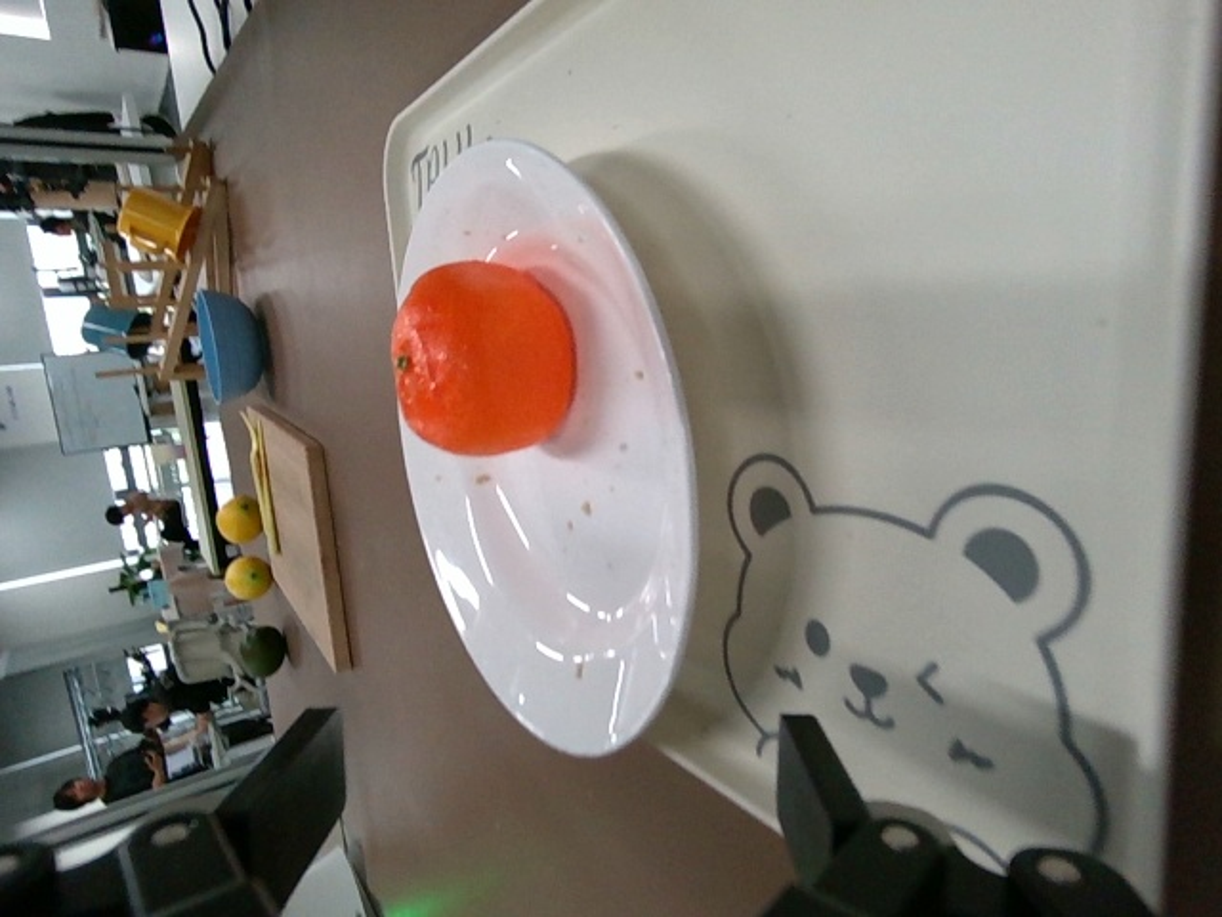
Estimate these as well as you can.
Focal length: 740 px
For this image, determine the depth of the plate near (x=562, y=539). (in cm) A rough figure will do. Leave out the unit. 32
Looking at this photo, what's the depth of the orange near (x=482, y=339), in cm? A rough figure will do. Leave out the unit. 26
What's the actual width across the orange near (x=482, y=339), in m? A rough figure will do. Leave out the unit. 0.07
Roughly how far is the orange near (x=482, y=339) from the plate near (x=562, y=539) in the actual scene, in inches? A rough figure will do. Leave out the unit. 4
